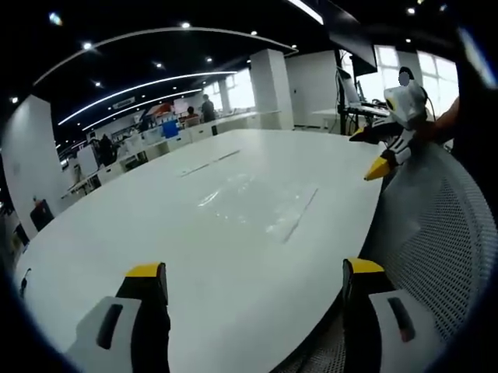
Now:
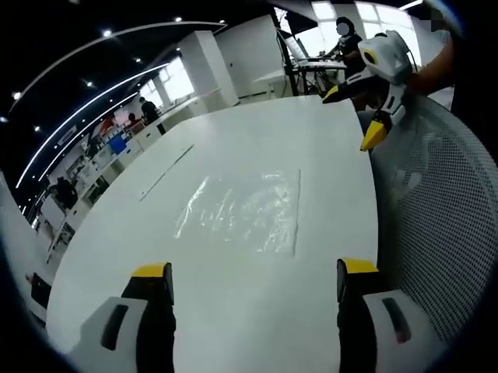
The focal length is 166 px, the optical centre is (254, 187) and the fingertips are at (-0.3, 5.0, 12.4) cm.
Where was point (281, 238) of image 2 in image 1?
[281, 229]
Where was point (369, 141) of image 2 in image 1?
[372, 172]
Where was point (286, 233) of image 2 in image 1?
[287, 226]
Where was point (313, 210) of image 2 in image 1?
[314, 217]
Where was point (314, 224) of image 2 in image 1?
[312, 226]
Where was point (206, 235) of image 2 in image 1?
[223, 216]
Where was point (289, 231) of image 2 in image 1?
[290, 225]
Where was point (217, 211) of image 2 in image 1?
[239, 200]
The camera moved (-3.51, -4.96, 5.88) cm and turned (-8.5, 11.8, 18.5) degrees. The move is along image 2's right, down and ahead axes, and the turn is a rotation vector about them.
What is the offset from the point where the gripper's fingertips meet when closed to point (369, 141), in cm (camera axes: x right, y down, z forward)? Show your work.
Same point in image 1: (372, 172)
Lens distortion: significant, but it mostly cancels in the depth
Without the rotation = (372, 172) rotated by (8.5, -11.8, -18.5) degrees = (317, 121)
Shift in x = 317 - 369 = -52 px
Pixels from centre = 317 - 254 = 63 px
Depth = (focal length × move right - pixels from centre × move ahead) / shift = (166 × (-3.51) - 63 × 5.88) / (-52) = (-582.66 - 370.44) / (-52) = -953.1 / (-52) = 18.3 cm
Right of the camera ≈ 16.1 cm
Down from the camera ≈ -6.5 cm
From the fingertips = (right, down, depth) - fingertips = (16.1, -6.5, 18.3) - (-0.3, 5.0, 12.4) = (16.4, -11.5, 5.9) cm
If I closed now, would that point be between the fingertips? no
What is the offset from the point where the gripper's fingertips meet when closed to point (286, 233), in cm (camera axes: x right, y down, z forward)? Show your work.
Same point in image 1: (287, 226)
Lens distortion: small
Without the rotation = (287, 226) rotated by (8.5, -11.8, -18.5) degrees = (259, 194)
Shift in y = 194 - 233 = -39 px
Pixels from centre = 194 - 187 = 7 px
Depth = (focal length × move down - pixels from centre × move ahead) / shift = (166 × (-4.96) - 7 × 5.88) / (-39) = (-823.36 - 41.16) / (-39) = -864.52 / (-39) = 22.2 cm
Right of the camera ≈ 4.5 cm
Down from the camera ≈ 6.4 cm
From the fingertips = (right, down, depth) - fingertips = (4.5, 6.4, 22.2) - (-0.3, 5.0, 12.4) = (4.8, 1.4, 9.8) cm
If I closed now, would that point be between the fingertips? no
